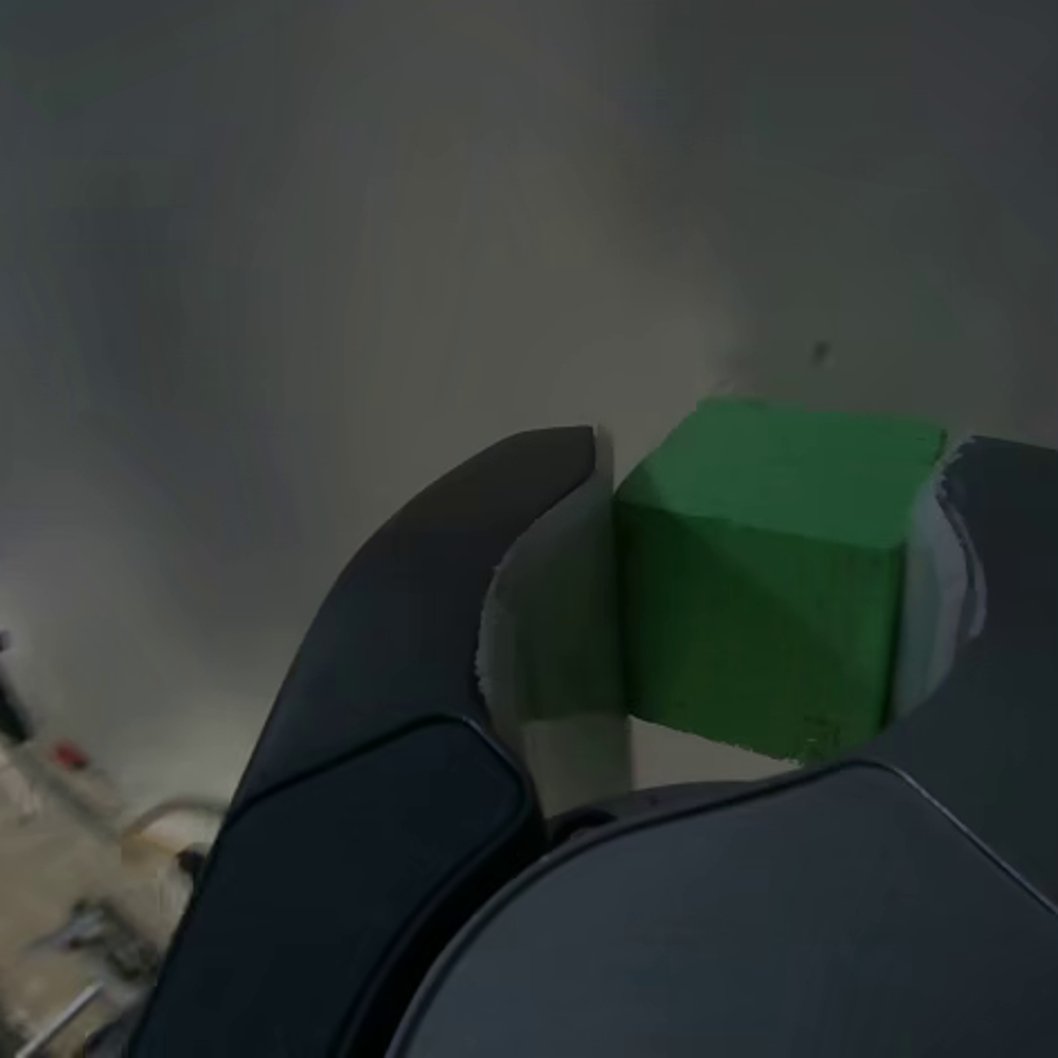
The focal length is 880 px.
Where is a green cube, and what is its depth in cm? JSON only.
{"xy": [771, 573], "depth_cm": 10.4}
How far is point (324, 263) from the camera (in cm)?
19.4
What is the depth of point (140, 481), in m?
0.27
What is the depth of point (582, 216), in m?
0.16
